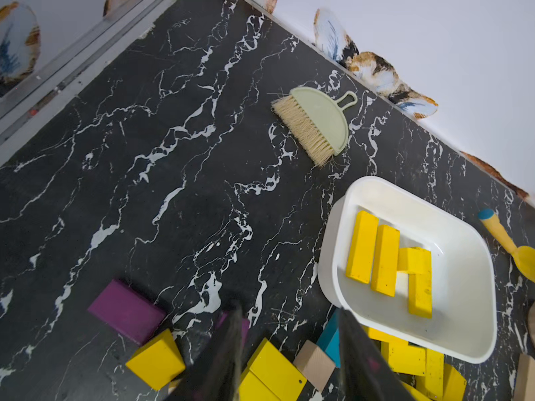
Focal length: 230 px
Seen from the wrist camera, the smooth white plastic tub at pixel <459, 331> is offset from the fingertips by 228mm right.
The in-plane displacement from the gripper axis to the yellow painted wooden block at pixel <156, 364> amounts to 119mm left and 126mm down.
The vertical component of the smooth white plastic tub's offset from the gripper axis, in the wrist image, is 203mm down.
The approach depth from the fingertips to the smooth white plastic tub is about 130mm.
